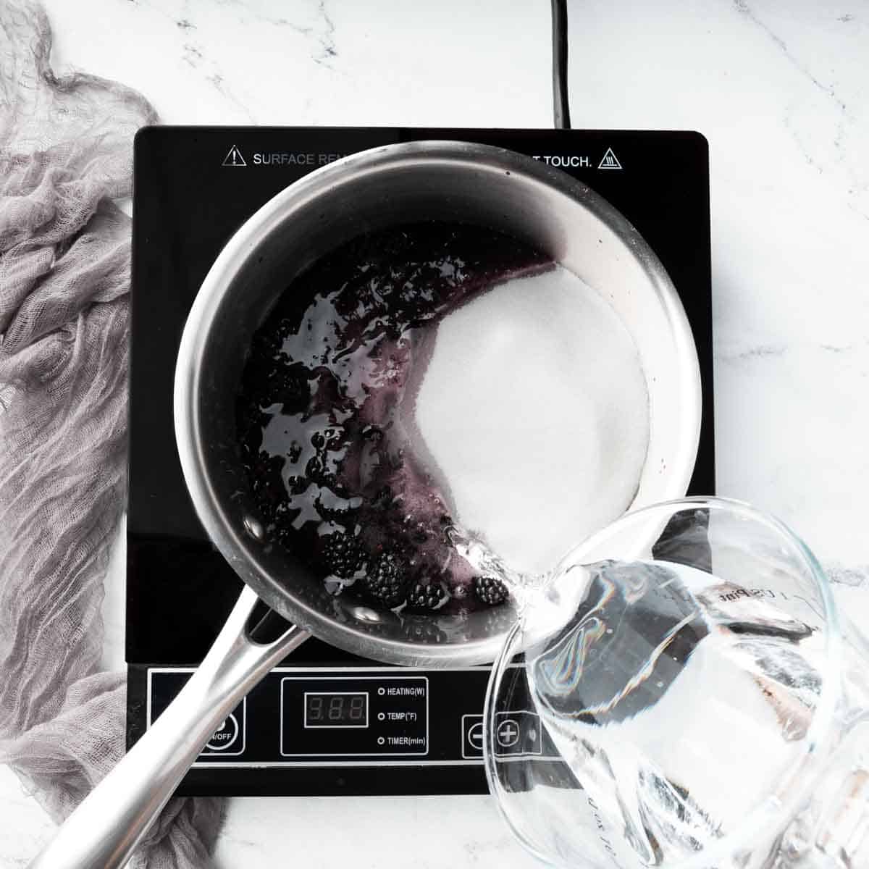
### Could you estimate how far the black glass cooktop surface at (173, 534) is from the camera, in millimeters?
668 millimeters

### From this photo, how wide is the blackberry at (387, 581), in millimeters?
20 millimeters

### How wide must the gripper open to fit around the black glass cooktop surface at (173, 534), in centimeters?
28.9 centimeters

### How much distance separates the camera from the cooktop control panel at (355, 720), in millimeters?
673 millimeters

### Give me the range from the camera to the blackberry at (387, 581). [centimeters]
63.2 centimeters

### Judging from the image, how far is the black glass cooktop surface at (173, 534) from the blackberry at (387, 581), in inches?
4.5 inches

